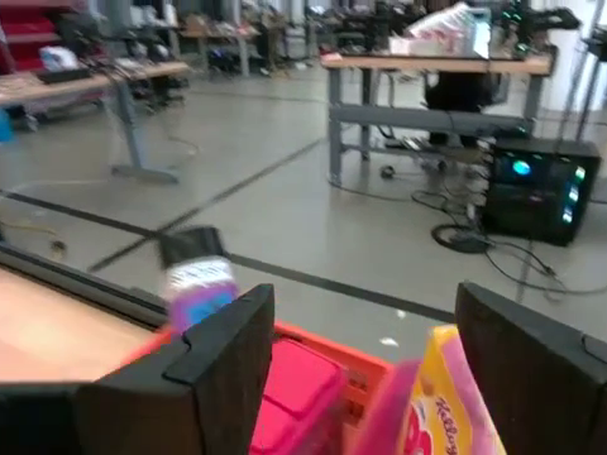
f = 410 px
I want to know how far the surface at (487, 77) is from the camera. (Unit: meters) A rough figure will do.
2.29 m
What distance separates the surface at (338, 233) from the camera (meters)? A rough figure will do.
2.20 m
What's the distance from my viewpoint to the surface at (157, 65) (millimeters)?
2745 mm
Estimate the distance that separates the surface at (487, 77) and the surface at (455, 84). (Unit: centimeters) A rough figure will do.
19 cm
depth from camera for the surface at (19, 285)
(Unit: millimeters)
436 mm
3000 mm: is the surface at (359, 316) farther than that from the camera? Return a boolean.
false
